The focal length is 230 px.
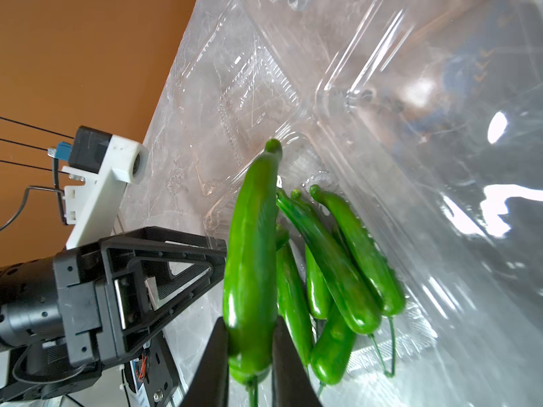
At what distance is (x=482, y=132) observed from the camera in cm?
15.4

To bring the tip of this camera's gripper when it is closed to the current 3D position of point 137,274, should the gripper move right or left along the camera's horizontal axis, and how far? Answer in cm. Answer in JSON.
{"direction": "left", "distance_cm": 8.1}

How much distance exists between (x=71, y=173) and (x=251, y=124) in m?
0.182

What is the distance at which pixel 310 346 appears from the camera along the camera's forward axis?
166 millimetres

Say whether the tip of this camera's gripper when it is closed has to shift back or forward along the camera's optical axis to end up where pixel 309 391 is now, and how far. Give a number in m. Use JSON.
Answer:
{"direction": "back", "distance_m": 0.034}

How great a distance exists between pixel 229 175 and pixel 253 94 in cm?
9.6

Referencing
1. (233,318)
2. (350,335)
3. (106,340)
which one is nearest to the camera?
(233,318)

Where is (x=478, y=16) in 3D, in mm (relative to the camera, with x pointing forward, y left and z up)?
(161, -135, 115)

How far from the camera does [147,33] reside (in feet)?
1.288

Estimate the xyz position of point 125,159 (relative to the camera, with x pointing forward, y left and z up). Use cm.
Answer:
(17.0, 11.6, 3.3)

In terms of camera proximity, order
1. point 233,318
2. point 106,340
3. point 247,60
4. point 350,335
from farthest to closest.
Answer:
point 247,60
point 350,335
point 106,340
point 233,318

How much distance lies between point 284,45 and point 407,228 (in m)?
0.217

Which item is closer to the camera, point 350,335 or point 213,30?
point 350,335

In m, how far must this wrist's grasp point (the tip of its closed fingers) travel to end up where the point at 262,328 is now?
0.012

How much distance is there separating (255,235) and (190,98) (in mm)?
343

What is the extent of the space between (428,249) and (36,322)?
26.7cm

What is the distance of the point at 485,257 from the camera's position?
0.147 metres

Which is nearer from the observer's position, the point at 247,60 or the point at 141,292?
the point at 141,292

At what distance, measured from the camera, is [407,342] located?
6.42 inches

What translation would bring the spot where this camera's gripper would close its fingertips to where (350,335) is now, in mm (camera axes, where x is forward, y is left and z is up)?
(61, -59, -32)

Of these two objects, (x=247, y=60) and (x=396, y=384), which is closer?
(x=396, y=384)

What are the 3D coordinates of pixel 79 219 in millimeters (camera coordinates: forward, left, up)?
(162, 147, -11)

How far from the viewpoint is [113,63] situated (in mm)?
387

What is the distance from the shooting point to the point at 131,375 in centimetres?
33.3

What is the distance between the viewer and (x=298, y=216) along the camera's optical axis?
182mm

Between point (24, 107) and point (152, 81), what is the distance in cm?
21.2

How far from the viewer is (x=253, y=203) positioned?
104 mm
